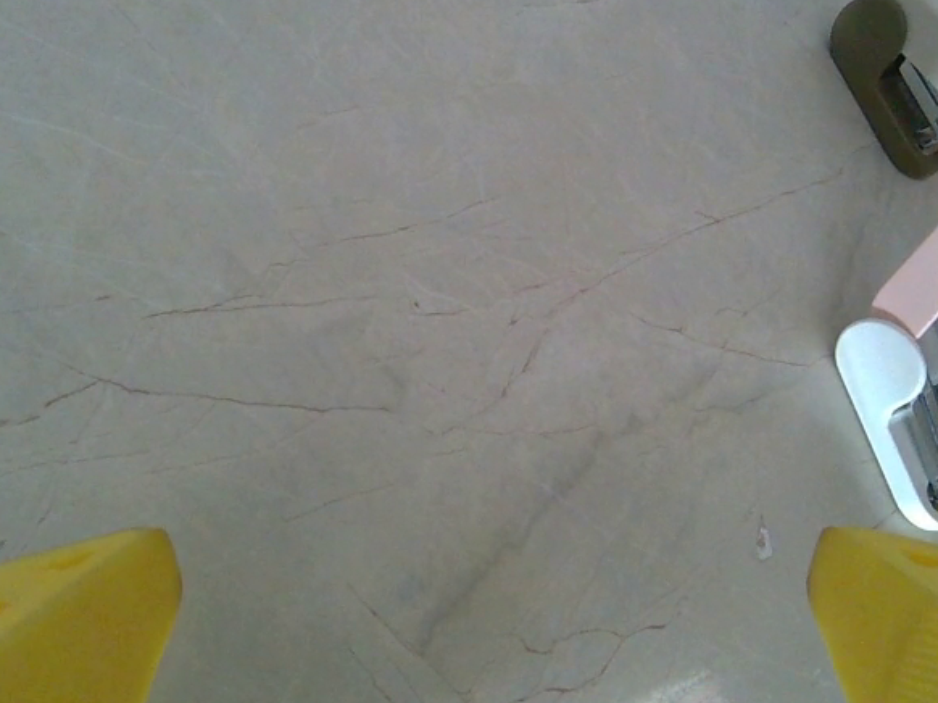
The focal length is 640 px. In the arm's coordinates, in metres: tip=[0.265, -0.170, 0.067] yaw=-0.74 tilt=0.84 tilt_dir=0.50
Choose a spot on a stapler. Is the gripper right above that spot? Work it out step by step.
Stapler: pixel (922, 58)
Going straight down, the gripper lands at: (413, 555)
Gap right in the image ≈ 0.159 m
Gap up in the image ≈ 0.152 m
Image right, in the arm's axes = (cos(yaw), sin(yaw)) = (cos(-0.74), sin(-0.74)) = (0.738, -0.674)
Image up, in the arm's axes = (-sin(yaw), cos(yaw)) = (0.674, 0.738)
Move = gap right * image right + gap up * image up = 0.159 * (0.738, -0.674) + 0.152 * (0.674, 0.738) = (0.220, 0.005) m
Target = tip + move = (0.265, -0.170) + (0.220, 0.005) = (0.485, -0.165) m
Length of the move = sqrt(0.220^2 + 0.005^2) = 0.220 m
Lined up (within 0.02 m)? 0.220 >= 0.02, so no
